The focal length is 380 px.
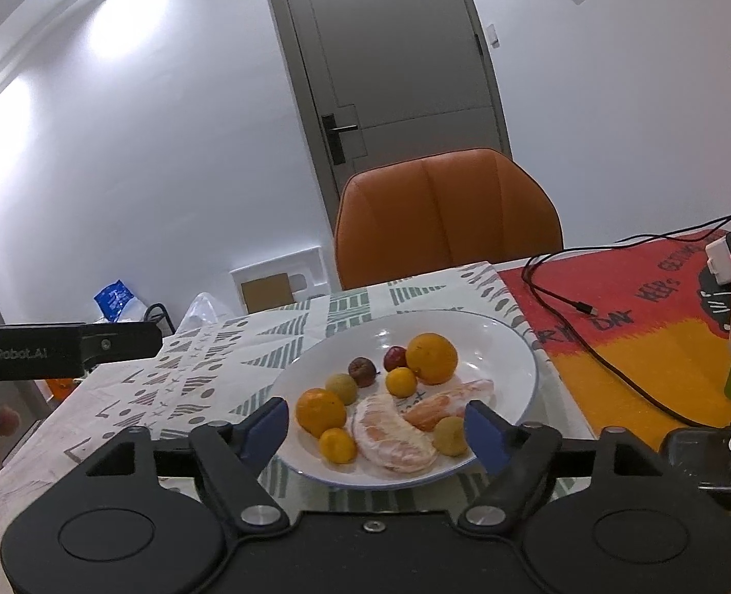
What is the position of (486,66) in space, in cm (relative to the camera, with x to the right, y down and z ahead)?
(53.0, -103.9, 143.4)

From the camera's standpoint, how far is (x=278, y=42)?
1.410 meters

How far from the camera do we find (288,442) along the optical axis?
245mm

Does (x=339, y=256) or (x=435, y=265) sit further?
(x=435, y=265)

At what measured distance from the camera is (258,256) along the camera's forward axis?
177.6 cm

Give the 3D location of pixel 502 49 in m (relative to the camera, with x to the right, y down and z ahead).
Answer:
(0.549, -1.021, 1.257)

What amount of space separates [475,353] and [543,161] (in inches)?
49.75

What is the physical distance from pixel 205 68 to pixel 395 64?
87.3cm

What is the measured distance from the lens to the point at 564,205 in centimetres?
121.7

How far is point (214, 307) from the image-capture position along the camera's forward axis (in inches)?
66.60

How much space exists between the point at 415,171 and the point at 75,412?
2.575ft

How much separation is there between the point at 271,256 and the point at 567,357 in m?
1.619

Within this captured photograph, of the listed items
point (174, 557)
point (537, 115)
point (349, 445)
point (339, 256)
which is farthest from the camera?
point (537, 115)

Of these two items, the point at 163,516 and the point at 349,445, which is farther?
the point at 349,445

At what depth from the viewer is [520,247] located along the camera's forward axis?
2.447 ft

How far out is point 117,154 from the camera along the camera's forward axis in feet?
5.167

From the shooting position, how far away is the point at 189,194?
166.3 cm

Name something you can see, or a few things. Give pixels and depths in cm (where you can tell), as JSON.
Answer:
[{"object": "red-and-orange mat", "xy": [635, 303], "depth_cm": 34.0}, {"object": "white plate", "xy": [507, 350], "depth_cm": 27.4}, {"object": "black cable", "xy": [607, 364]}]
